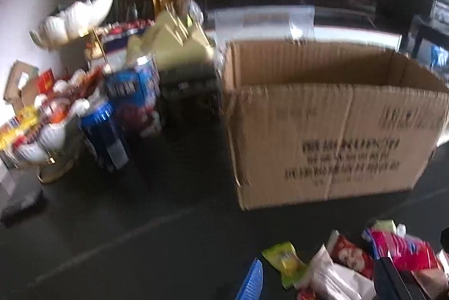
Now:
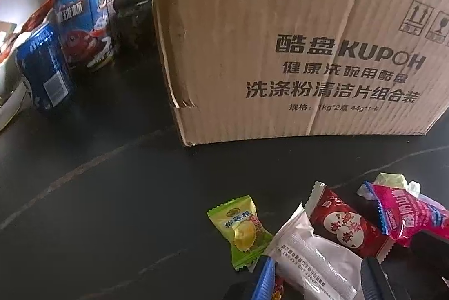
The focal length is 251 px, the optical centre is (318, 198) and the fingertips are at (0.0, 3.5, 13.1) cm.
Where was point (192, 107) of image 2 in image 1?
[249, 186]
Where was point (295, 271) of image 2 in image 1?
[323, 285]
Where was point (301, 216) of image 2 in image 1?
[324, 252]
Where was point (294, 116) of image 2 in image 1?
[316, 188]
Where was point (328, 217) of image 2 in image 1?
[342, 252]
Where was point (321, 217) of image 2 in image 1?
[337, 252]
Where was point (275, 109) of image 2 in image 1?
[303, 185]
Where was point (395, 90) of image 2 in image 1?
[382, 164]
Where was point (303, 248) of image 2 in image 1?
[327, 271]
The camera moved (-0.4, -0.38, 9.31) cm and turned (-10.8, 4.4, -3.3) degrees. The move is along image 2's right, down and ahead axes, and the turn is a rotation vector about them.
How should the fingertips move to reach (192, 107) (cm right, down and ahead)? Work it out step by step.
Match in image 1: (249, 186)
Lens distortion: too large to triangulate
Depth by eye ≈ 14.2 cm
Right of the camera ≈ -8.3 cm
Down from the camera ≈ -6.0 cm
From the fingertips = (right, down, depth) - fingertips = (-8.3, -6.0, 14.2) - (0.0, 3.5, 13.1) = (-8.3, -9.5, 1.1) cm
Would the fingertips close on that exact spot? no
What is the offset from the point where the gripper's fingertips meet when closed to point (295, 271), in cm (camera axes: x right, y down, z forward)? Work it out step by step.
Match in image 1: (323, 285)
Lens distortion: too large to triangulate
Depth by eye ≈ 12.6 cm
Right of the camera = (x - centre x) · depth / focal length = (295 - 318) · 12.6 / 251 = -1.2 cm
Down from the camera = (y - centre y) · depth / focal length = (271 - 198) · 12.6 / 251 = 3.7 cm
From the fingertips = (right, down, depth) - fingertips = (-1.2, 3.7, 12.6) - (0.0, 3.5, 13.1) = (-1.2, 0.2, -0.5) cm
Would the fingertips close on that exact spot? yes
